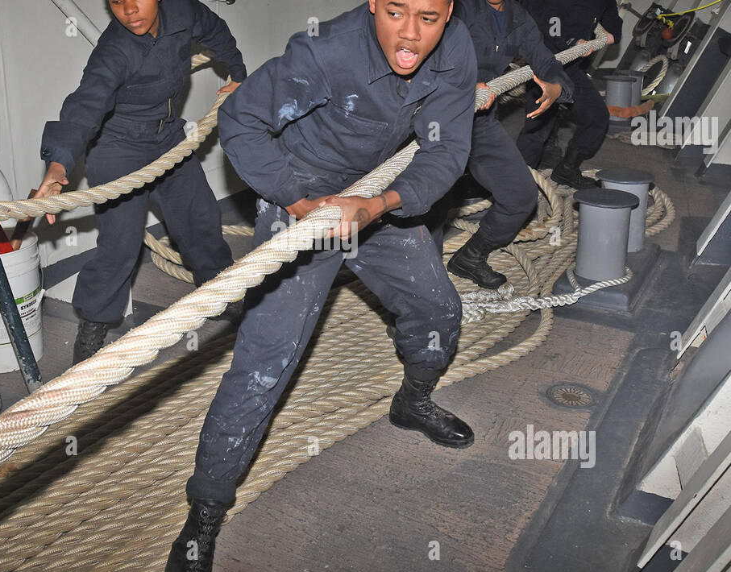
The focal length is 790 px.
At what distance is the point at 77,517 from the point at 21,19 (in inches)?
99.8

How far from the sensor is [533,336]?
11.9 feet

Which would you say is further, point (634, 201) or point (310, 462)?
point (634, 201)

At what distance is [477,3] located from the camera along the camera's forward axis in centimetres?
370

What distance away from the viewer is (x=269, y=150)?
2.19 meters

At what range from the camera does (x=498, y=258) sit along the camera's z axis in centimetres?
476

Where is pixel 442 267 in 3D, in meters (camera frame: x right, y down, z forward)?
(0.25, -0.06, 2.66)

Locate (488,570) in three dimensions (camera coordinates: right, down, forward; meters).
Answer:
(0.35, 0.82, 2.32)

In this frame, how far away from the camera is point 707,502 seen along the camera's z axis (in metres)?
2.14

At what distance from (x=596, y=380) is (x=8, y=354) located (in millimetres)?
2534

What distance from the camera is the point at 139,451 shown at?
2.83m

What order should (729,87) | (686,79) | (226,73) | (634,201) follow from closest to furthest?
(634,201)
(226,73)
(729,87)
(686,79)

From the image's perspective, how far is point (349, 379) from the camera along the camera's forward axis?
3325mm

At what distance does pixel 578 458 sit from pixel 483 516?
51 centimetres

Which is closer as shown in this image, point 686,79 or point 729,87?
point 729,87

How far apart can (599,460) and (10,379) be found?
242 centimetres

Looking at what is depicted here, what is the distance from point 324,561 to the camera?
233 cm

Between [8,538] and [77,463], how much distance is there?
0.39 m

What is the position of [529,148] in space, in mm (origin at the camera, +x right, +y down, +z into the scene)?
(1129, -949, 5533)

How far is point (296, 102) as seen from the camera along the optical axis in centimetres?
218

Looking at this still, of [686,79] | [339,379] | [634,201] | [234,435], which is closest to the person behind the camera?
[234,435]

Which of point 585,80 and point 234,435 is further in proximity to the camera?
point 585,80

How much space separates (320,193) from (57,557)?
134cm
